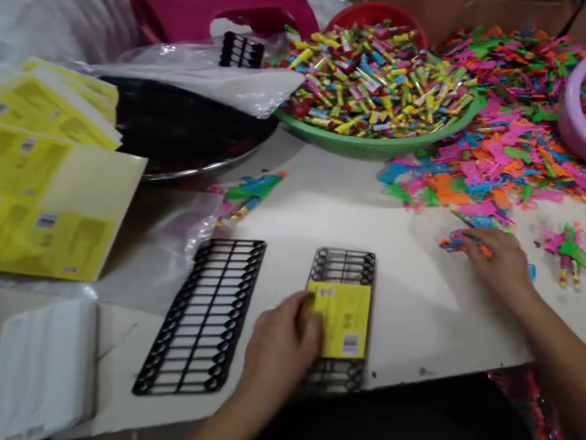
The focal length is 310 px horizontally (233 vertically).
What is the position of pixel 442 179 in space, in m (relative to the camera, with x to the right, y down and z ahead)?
(0.250, -0.088, 0.484)

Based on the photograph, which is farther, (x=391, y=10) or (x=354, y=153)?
(x=391, y=10)

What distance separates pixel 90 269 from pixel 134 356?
150 millimetres

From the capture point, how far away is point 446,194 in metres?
0.471

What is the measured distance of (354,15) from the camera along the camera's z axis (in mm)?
571

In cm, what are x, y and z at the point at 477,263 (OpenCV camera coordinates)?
(21.8, 7.6, 34.3)

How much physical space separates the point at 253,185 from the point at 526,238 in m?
0.459

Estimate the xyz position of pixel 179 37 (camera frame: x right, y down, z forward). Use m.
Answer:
(-0.180, -0.392, 0.538)

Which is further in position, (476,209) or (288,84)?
(476,209)

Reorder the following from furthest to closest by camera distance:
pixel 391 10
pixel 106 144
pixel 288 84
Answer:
pixel 391 10 > pixel 106 144 > pixel 288 84

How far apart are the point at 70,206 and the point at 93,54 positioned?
341 millimetres

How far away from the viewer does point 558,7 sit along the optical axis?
18.54 inches

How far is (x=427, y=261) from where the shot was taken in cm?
43.7

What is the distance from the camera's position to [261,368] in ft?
1.117

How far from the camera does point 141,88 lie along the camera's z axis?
0.401 metres

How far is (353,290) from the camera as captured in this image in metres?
0.418

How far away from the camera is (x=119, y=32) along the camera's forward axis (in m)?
0.627

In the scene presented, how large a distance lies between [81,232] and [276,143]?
0.295 m

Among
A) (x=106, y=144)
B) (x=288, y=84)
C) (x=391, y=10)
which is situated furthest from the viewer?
(x=391, y=10)

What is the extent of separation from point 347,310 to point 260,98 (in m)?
0.362

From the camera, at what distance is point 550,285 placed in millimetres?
387

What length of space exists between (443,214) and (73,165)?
1.613ft
